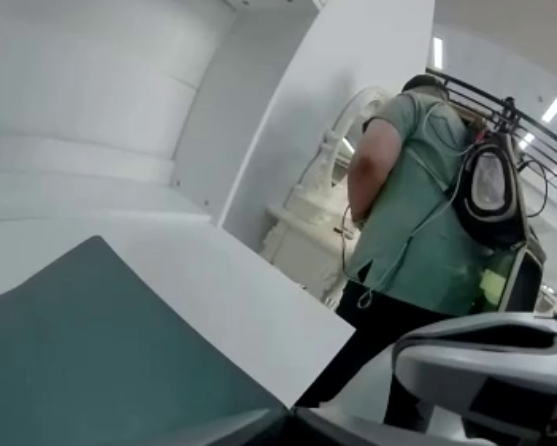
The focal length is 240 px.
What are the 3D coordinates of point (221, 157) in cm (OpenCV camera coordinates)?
(-12.6, -14.8, 54.8)

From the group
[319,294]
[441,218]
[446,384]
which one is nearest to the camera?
[446,384]

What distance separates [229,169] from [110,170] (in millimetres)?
280

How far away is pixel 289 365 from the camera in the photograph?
0.232 meters

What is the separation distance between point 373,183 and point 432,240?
8.92 inches

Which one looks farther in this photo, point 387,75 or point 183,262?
point 387,75

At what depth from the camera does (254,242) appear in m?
1.174

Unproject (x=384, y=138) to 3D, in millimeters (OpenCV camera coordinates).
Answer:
(285, -241, 641)

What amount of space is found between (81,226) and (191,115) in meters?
0.422

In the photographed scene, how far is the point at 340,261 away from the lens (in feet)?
3.097

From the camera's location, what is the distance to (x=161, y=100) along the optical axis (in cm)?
55.4

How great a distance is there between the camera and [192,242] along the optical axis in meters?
0.418

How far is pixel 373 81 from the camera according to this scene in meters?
1.240

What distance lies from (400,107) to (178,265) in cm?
72.2

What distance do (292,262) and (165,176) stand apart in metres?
0.638

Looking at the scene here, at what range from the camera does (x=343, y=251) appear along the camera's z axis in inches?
36.79

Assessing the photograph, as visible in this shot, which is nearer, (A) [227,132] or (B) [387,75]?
(A) [227,132]

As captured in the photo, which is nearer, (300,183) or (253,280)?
(253,280)

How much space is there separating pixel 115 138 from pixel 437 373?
2.195 feet

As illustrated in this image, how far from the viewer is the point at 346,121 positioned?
3.882 feet

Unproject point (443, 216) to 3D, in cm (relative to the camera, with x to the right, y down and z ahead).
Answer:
(44.8, -3.8, 59.1)

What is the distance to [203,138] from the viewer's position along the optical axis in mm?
584

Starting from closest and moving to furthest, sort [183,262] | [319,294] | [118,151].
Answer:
[183,262]
[118,151]
[319,294]
